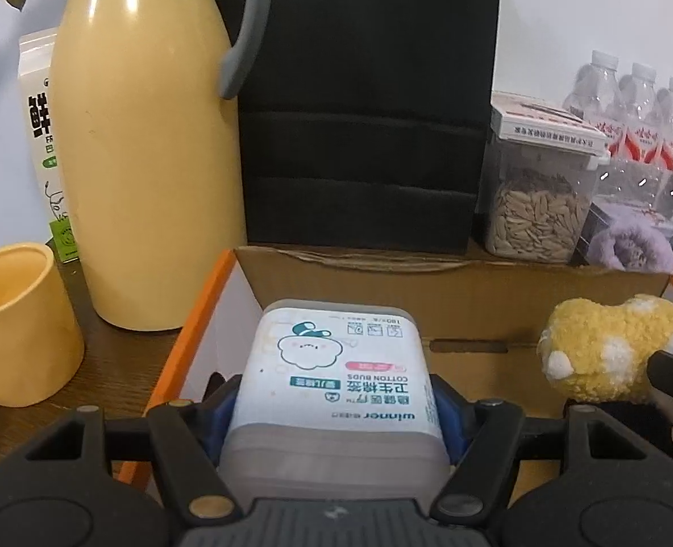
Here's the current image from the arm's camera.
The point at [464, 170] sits 36.1cm from the camera.
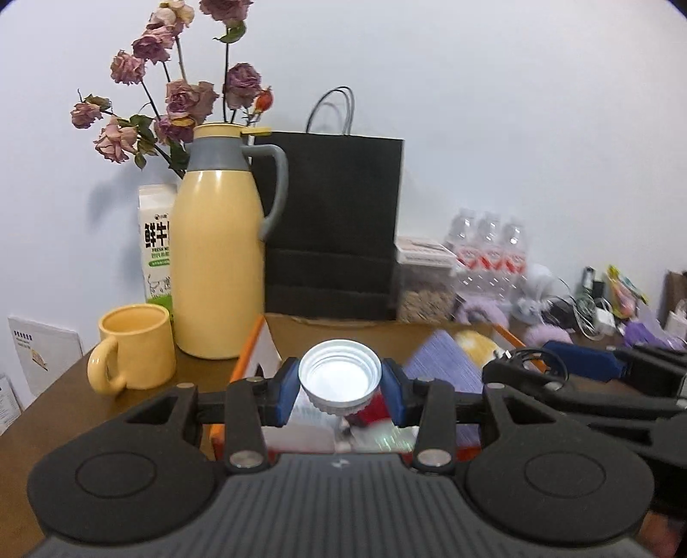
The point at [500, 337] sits 39.7cm from the camera.
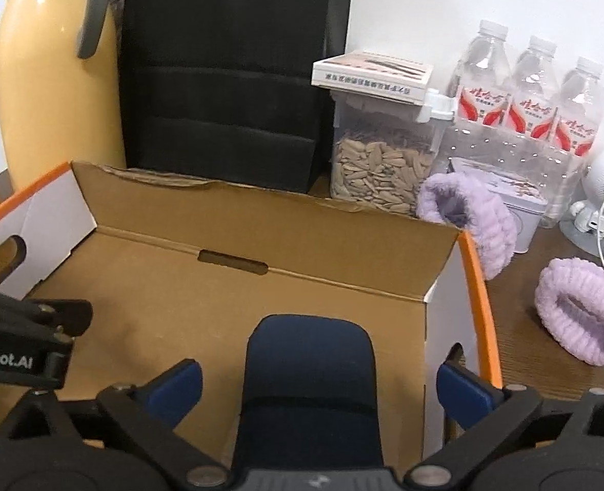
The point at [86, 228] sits 29.9cm from the camera.
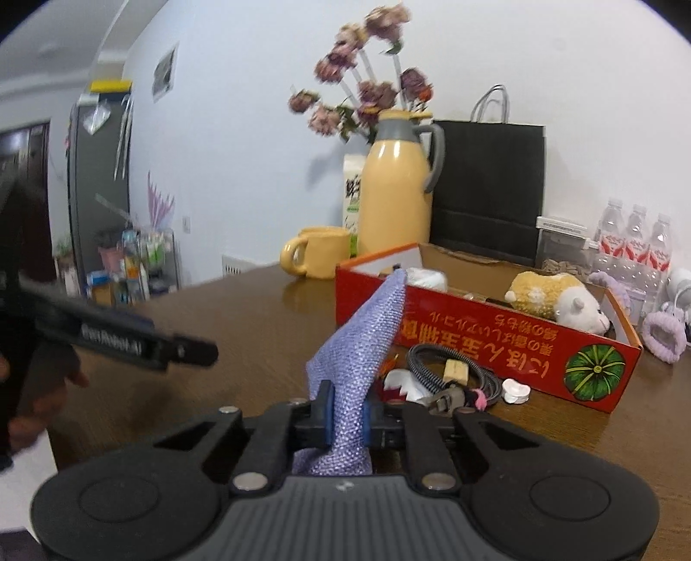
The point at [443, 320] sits 29.0cm from the camera.
